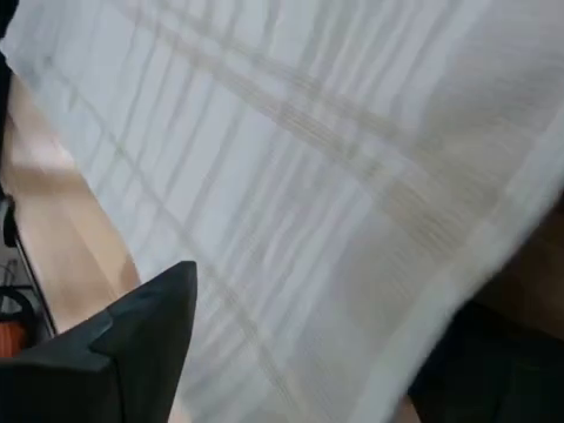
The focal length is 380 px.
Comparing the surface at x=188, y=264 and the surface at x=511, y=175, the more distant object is the surface at x=188, y=264.
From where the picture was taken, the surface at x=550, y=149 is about 7 centimetres away.
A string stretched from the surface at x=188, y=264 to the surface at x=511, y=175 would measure 7 centimetres.
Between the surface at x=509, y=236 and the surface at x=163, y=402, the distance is 8 centimetres.
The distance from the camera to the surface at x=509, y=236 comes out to 7 centimetres.
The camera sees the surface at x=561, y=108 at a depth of 7 centimetres.
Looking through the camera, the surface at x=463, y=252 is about 8 centimetres away.
